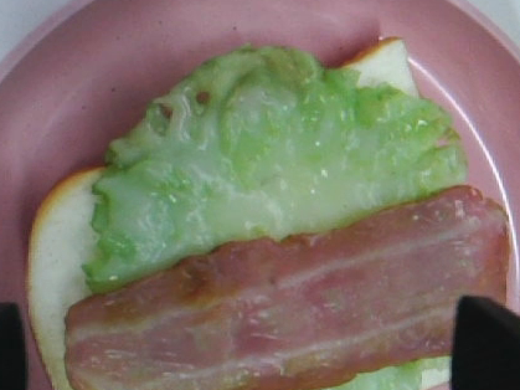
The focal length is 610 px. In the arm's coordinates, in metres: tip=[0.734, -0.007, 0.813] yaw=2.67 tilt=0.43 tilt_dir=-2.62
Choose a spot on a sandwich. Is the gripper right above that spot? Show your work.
Sandwich: pixel (247, 283)
Going straight down, the gripper lands at: (193, 298)
Error right in the picture: about 0.017 m
Error up in the picture: about 0.003 m
Picture right, in the arm's axes = (cos(yaw), sin(yaw)) = (cos(2.67), sin(2.67)) = (-0.891, 0.454)
Picture up, in the arm's axes = (-sin(yaw), cos(yaw)) = (-0.454, -0.891)
Move = error right * picture right + error up * picture up = 0.017 * (-0.891, 0.454) + 0.003 * (-0.454, -0.891) = (-0.017, 0.005) m
Goal = tip + move = (0.734, -0.007) + (-0.017, 0.005) = (0.717, -0.002) m
Distance to move = sqrt((-0.017)^2 + 0.005^2) = 0.018 m
Lined up (within 0.02 m)? 0.018 < 0.02, so yes
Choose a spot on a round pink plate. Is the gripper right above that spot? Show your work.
Round pink plate: pixel (80, 80)
Going straight down, the gripper lands at: (193, 298)
Error right in the picture: about -0.030 m
Error up in the picture: about 0.060 m
Picture right, in the arm's axes = (cos(yaw), sin(yaw)) = (cos(2.67), sin(2.67)) = (-0.891, 0.454)
Picture up, in the arm's axes = (-sin(yaw), cos(yaw)) = (-0.454, -0.891)
Move = error right * picture right + error up * picture up = -0.030 * (-0.891, 0.454) + 0.060 * (-0.454, -0.891) = (-0.001, -0.067) m
Goal = tip + move = (0.734, -0.007) + (-0.001, -0.067) = (0.733, -0.074) m
Distance to move = sqrt((-0.001)^2 + (-0.067)^2) = 0.067 m
Lined up (within 0.02 m)? 0.067 >= 0.02, so no
